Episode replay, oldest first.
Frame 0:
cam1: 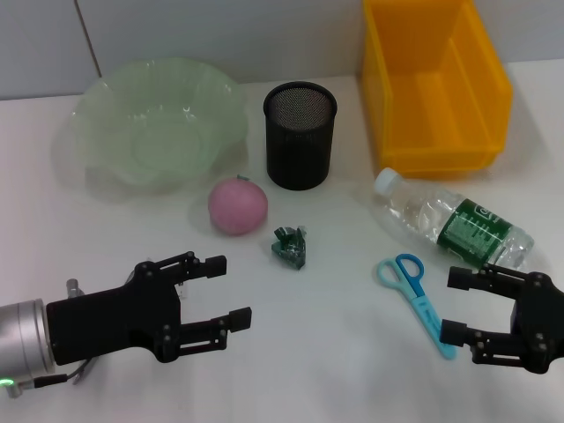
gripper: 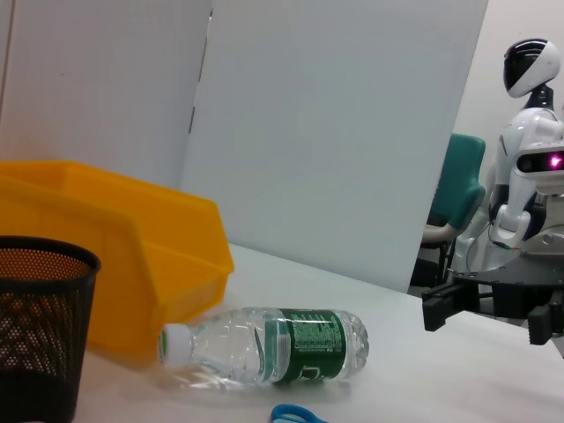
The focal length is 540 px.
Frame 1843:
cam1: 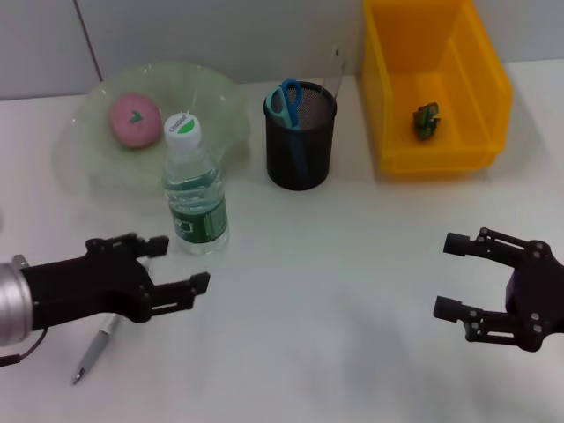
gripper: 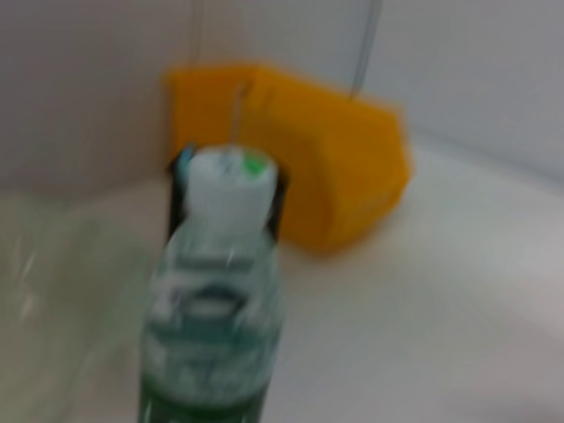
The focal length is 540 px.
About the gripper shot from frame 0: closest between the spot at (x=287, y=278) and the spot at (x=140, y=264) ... the spot at (x=140, y=264)
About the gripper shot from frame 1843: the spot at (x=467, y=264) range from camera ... 515 millimeters
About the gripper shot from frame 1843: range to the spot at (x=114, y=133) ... 498 millimeters
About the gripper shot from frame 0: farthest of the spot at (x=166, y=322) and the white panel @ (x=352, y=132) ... the white panel @ (x=352, y=132)
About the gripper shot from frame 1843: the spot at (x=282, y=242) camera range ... 495 millimeters
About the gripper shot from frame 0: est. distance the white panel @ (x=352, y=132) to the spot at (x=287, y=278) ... 243 millimeters
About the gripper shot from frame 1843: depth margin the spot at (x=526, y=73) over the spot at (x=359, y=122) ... 203 millimeters
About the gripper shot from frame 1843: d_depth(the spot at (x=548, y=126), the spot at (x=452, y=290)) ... 277 millimeters
